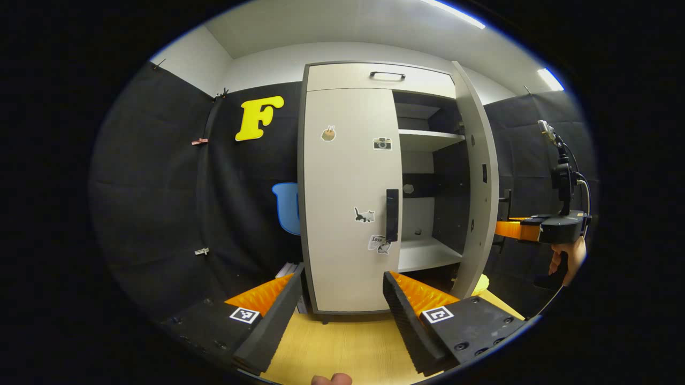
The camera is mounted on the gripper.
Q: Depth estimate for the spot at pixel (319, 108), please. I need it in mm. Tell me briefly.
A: Approximately 424 mm.
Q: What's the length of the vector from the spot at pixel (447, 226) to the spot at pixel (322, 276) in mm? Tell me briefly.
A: approx 520 mm
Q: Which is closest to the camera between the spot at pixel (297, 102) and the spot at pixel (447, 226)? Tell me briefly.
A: Closer: the spot at pixel (447, 226)
